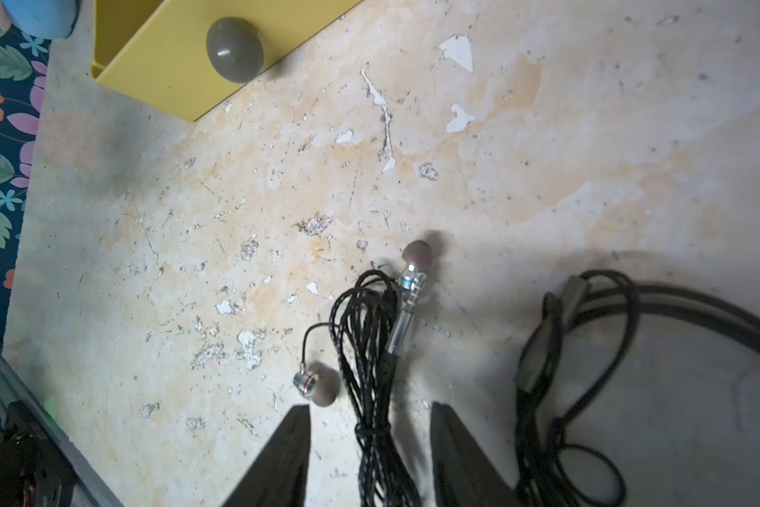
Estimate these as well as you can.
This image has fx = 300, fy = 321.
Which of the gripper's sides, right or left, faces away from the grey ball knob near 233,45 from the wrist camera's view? Right
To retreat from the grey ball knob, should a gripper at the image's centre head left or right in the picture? Right
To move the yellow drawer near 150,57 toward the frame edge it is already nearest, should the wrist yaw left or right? Right
